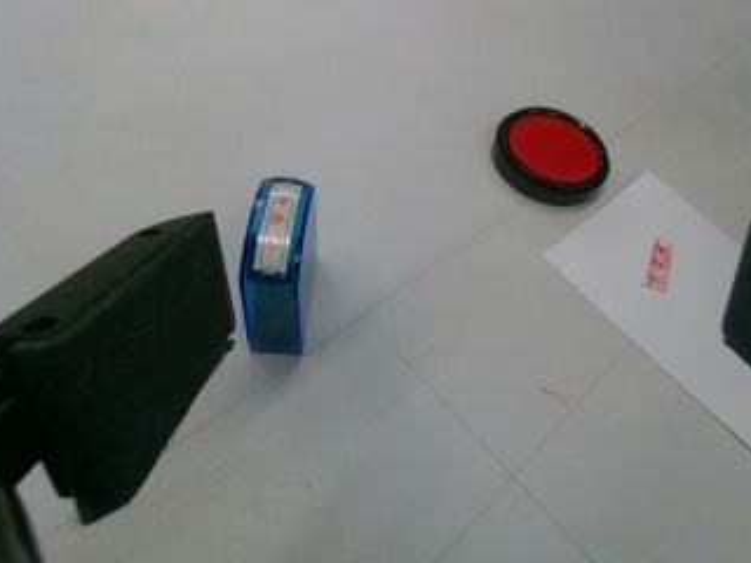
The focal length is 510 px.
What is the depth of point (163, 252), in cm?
7.2
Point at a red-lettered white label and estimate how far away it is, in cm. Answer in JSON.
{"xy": [282, 202], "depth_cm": 17.7}
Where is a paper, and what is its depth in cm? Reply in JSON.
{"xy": [646, 259], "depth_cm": 27.8}
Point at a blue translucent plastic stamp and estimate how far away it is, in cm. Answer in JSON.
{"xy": [280, 242], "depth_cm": 17.0}
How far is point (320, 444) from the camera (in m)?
0.191
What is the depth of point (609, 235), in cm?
28.2
